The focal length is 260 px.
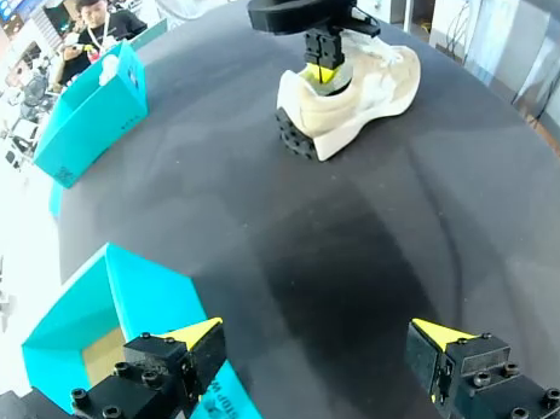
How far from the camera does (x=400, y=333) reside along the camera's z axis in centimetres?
22.8

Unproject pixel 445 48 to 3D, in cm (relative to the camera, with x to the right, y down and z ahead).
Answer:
(80.3, -86.1, 91.9)

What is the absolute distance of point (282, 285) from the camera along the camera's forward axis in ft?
0.927

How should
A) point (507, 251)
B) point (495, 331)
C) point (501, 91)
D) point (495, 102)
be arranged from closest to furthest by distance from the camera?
1. point (495, 331)
2. point (507, 251)
3. point (495, 102)
4. point (501, 91)

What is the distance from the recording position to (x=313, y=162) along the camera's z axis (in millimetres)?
346

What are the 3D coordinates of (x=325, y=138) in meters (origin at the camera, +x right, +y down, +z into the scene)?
(0.058, -0.094, 0.323)

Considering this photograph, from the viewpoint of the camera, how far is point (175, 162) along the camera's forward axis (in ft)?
1.349

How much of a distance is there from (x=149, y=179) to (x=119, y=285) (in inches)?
11.09

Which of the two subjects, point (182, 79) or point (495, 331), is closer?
point (495, 331)

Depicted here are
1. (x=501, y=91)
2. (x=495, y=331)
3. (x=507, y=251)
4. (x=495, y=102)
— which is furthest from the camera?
(x=501, y=91)

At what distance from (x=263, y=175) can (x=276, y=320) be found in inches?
7.57

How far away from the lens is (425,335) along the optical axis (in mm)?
83

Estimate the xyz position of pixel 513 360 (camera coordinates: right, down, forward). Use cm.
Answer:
(27.5, 18.2, 16.8)

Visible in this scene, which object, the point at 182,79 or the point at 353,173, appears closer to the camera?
the point at 353,173

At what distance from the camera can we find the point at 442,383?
0.198ft

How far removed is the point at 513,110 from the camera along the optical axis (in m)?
0.315

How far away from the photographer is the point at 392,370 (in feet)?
0.699

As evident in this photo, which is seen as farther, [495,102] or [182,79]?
[182,79]

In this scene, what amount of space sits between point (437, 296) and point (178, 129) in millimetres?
498

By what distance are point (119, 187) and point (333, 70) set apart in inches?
16.72

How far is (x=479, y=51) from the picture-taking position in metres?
0.506

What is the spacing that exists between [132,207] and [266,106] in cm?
28.9

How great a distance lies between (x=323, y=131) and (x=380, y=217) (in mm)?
131
